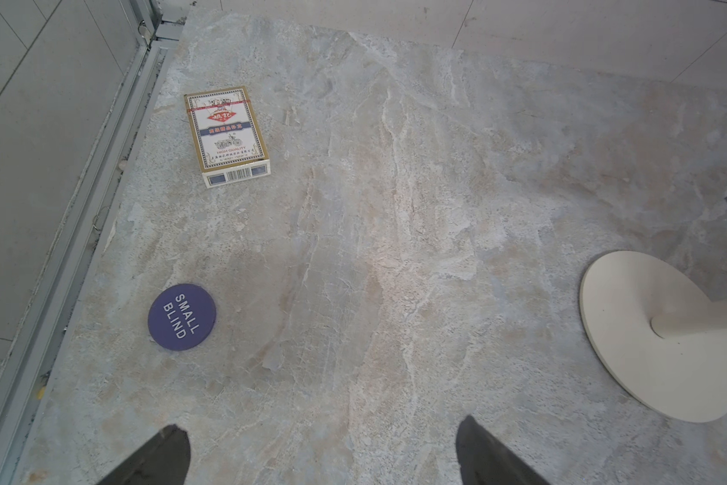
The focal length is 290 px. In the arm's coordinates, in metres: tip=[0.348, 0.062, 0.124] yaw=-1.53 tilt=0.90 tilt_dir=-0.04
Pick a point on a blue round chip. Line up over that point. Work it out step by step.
Blue round chip: at (182, 310)
Where the gripper would land: (306, 421)
Offset right in the image ≈ -0.094 m
Offset up in the image ≈ 0.069 m
Image right, in the arm's axes = (cos(yaw), sin(yaw)) = (cos(-1.53), sin(-1.53)) = (0.041, -0.999)
Image up, in the arm's axes = (-sin(yaw), cos(yaw)) = (0.999, 0.041)
Move = offset right * image right + offset up * image up = -0.094 * (0.041, -0.999) + 0.069 * (0.999, 0.041) = (0.065, 0.097) m
New position = tip + move = (0.348, 0.062) + (0.065, 0.097) = (0.413, 0.159) m
Distance to move = sqrt(0.065^2 + 0.097^2) = 0.117 m
Lined up before moving (within 0.02 m)? 0.117 >= 0.02, so no
